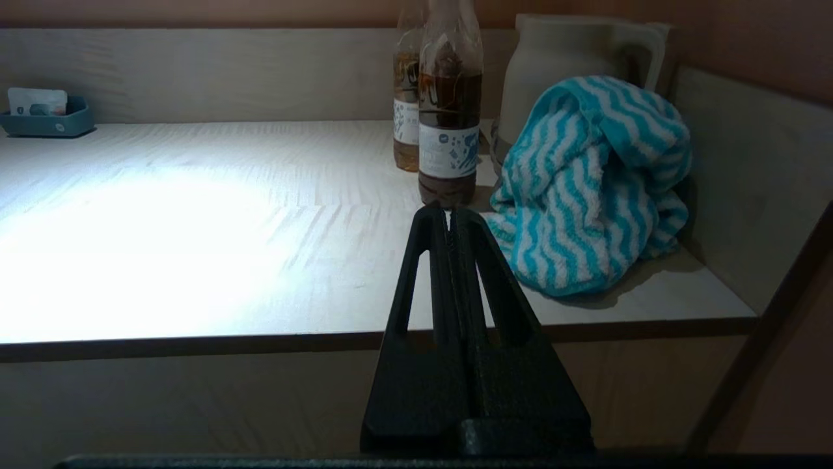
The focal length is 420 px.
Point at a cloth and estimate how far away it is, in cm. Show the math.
Pixel: (591, 212)
Edge pixels: (557, 296), (634, 86)
Span in the image = √((634 - 557)² + (296 - 86)²) = 224 px
True span ≈ 18.9 cm
Distance from the camera = focal length × true span / span in the image = 420 × 18.9 / 224 = 35.4 cm
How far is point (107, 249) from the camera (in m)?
0.402
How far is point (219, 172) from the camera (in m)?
0.558
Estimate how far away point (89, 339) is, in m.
0.301
